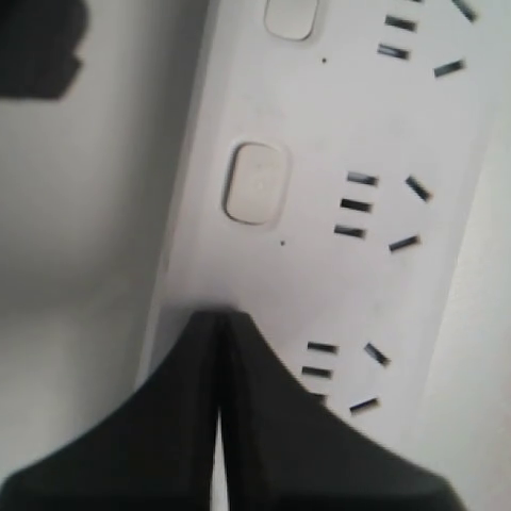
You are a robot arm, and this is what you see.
The end effector reaches the strip at (331, 128) with its fingertips after moving 2.5cm to the right, 5.3cm up and 1.3cm forward.
